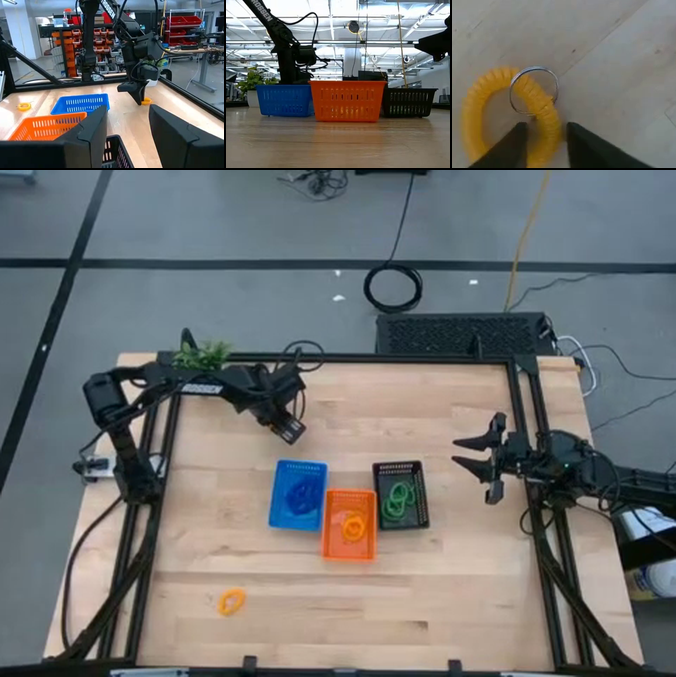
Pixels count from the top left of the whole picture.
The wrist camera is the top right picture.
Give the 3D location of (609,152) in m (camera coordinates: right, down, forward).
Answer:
(0.014, 0.022, 0.076)

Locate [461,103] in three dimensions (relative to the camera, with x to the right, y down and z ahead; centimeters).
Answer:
(-5.5, 1.1, 11.2)

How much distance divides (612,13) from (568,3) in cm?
2.2

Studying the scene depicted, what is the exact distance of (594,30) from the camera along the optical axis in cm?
11.5

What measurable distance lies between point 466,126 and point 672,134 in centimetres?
10.5

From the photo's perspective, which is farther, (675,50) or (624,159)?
(675,50)

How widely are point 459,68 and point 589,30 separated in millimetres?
71

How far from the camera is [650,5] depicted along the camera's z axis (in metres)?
0.12

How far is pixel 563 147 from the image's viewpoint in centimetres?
11.8

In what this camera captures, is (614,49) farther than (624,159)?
Yes

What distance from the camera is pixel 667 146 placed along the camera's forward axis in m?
0.13

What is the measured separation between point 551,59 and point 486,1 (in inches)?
1.77

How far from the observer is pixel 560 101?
4.57 inches

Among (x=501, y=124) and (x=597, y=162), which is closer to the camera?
(x=597, y=162)

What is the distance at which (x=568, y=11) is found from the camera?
0.11 m

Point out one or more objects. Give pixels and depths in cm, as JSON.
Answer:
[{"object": "orange keychain", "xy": [501, 120], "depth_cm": 10.6}]

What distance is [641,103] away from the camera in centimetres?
12.1

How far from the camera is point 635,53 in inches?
4.63
